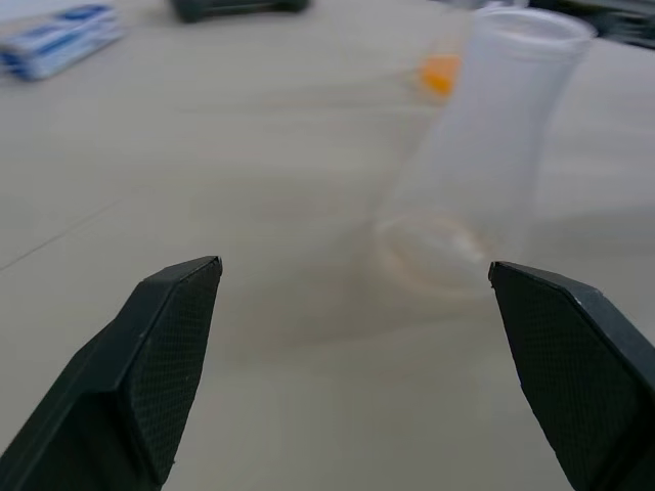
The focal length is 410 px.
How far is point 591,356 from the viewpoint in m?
0.065

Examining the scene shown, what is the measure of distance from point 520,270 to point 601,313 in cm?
2.4

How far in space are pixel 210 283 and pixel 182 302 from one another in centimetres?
2.1

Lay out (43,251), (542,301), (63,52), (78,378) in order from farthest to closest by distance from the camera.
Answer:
(63,52)
(43,251)
(542,301)
(78,378)

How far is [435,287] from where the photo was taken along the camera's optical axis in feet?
0.684

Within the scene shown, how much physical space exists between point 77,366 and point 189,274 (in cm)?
2.7

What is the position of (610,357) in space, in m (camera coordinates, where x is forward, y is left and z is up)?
(0.061, -0.043, -0.017)

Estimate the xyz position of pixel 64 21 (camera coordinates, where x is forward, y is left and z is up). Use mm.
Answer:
(417, 273, 237)

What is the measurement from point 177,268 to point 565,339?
7.8 cm

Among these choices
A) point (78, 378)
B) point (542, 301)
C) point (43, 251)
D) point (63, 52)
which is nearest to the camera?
point (78, 378)

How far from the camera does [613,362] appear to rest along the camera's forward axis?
6.0cm

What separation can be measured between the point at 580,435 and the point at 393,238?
0.174m

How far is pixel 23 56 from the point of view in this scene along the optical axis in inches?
15.36

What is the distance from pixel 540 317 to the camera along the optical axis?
0.261ft

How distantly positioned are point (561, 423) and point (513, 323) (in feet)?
0.082

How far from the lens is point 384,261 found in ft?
0.731

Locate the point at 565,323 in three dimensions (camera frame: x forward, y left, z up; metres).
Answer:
(0.071, -0.043, -0.014)

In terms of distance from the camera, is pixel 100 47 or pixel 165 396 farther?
pixel 100 47

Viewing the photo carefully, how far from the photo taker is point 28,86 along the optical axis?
377mm

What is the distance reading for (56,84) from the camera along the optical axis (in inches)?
15.09

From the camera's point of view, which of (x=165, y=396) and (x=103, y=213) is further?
(x=103, y=213)

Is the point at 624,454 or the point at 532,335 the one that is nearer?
the point at 624,454

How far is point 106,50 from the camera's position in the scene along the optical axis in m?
0.464
